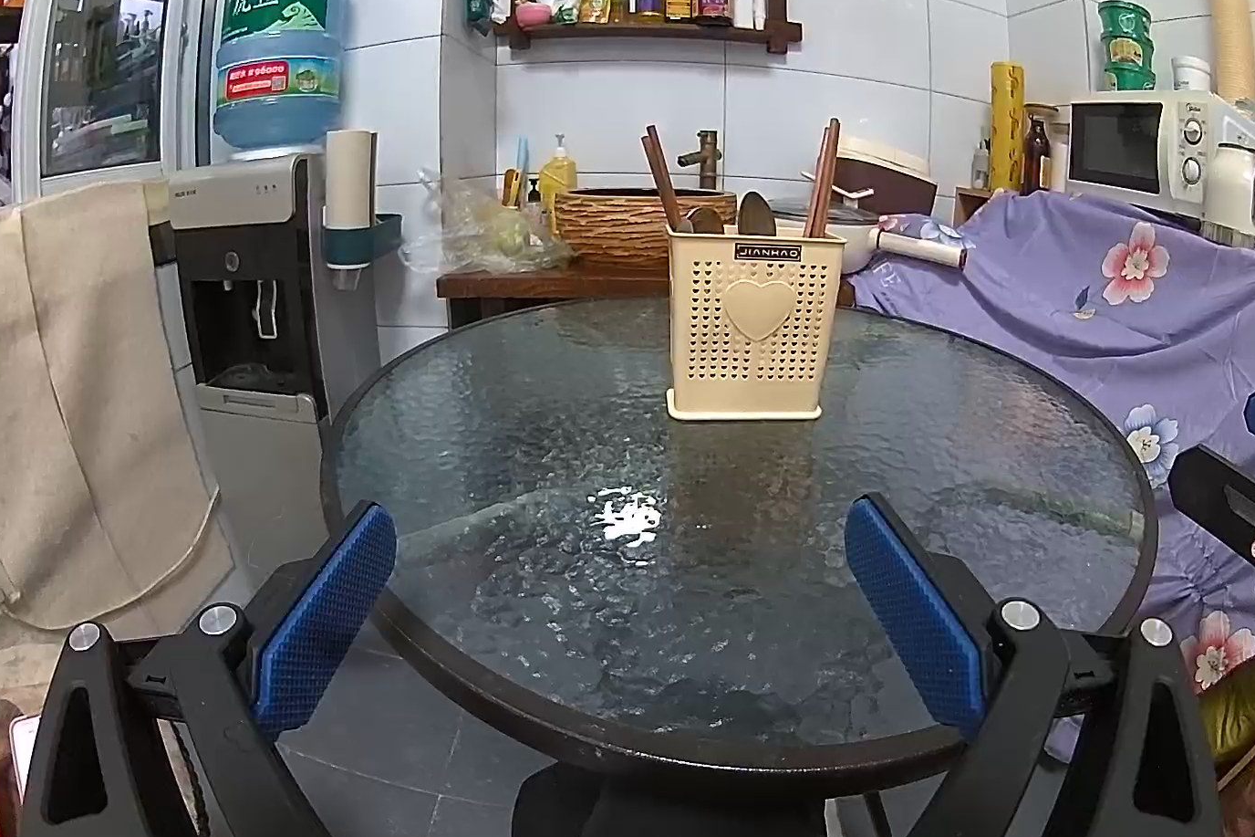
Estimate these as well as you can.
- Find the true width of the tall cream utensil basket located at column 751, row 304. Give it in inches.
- 5 inches
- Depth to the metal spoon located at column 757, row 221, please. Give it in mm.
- 466 millimetres
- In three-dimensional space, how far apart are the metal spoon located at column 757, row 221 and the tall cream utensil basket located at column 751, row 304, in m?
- 0.08 metres
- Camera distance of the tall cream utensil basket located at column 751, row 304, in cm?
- 43 centimetres
